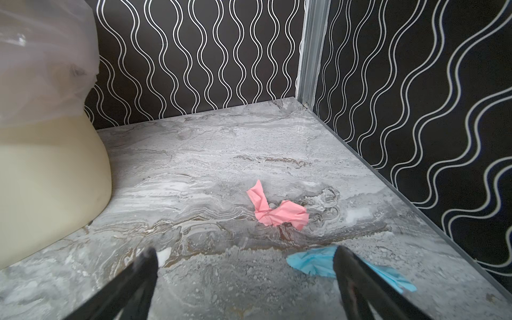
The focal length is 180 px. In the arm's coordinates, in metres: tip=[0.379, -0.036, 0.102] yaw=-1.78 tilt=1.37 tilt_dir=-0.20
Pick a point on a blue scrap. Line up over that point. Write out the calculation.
Blue scrap: at (313, 260)
Going straight down, the gripper lands at: (251, 311)
Gap right in the picture ≈ 0.058 m
Gap up in the picture ≈ 0.029 m
Picture right, in the arm's axes = (cos(yaw), sin(yaw)) = (cos(-1.78), sin(-1.78)) = (-0.208, -0.978)
Picture up, in the arm's axes = (-sin(yaw), cos(yaw)) = (0.978, -0.208)
Move = gap right × picture right + gap up × picture up = 0.058 × (-0.208, -0.978) + 0.029 × (0.978, -0.208) = (0.016, -0.063) m
Goal = tip + move = (0.379, -0.036) + (0.016, -0.063) = (0.395, -0.099) m
Distance to move = √(0.016² + (-0.063)²) = 0.065 m
Lined up before the move (within 0.02 m)? 0.065 ≥ 0.02, so no
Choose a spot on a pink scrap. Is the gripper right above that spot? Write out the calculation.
Pink scrap: at (277, 213)
Going straight down, the gripper lands at: (251, 311)
Gap right in the picture ≈ 0.033 m
Gap up in the picture ≈ 0.077 m
Picture right, in the arm's axes = (cos(yaw), sin(yaw)) = (cos(-1.78), sin(-1.78)) = (-0.208, -0.978)
Picture up, in the arm's axes = (-sin(yaw), cos(yaw)) = (0.978, -0.208)
Move = gap right × picture right + gap up × picture up = 0.033 × (-0.208, -0.978) + 0.077 × (0.978, -0.208) = (0.068, -0.048) m
Goal = tip + move = (0.379, -0.036) + (0.068, -0.048) = (0.447, -0.084) m
Distance to move = √(0.068² + (-0.048)²) = 0.083 m
Lined up (within 0.02 m)? 0.083 ≥ 0.02, so no
